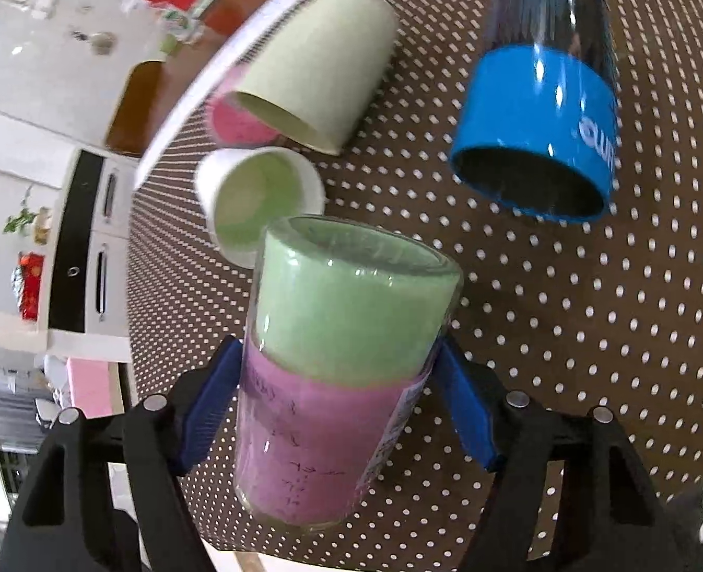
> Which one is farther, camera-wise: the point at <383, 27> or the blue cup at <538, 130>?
the point at <383, 27>
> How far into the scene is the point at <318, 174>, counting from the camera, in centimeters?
about 22 centimeters
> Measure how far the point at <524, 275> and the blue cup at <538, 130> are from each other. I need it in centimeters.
about 7 centimeters
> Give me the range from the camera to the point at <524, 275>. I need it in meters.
about 0.14 meters
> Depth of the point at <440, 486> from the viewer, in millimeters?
about 143 millimeters
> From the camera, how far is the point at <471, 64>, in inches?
about 6 inches
